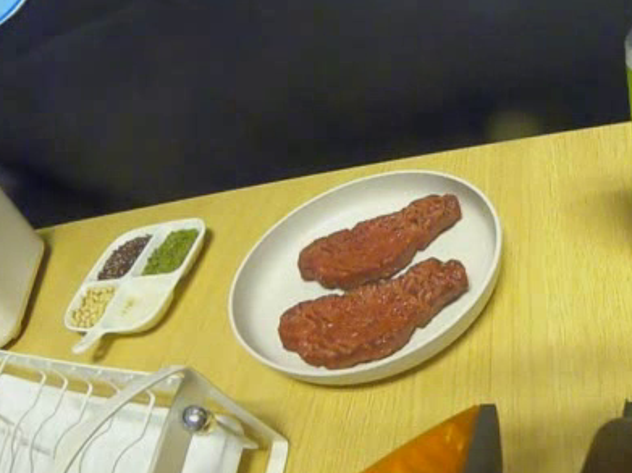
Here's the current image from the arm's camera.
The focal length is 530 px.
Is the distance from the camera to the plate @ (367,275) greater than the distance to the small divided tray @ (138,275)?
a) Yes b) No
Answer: b
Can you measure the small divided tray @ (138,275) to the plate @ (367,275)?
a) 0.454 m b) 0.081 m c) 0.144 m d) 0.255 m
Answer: d
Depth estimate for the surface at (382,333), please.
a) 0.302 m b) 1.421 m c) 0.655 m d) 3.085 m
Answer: a
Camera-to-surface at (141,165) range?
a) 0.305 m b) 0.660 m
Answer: b
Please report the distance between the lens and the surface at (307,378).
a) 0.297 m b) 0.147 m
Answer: a
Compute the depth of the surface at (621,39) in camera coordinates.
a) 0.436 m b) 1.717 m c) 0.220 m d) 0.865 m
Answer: a
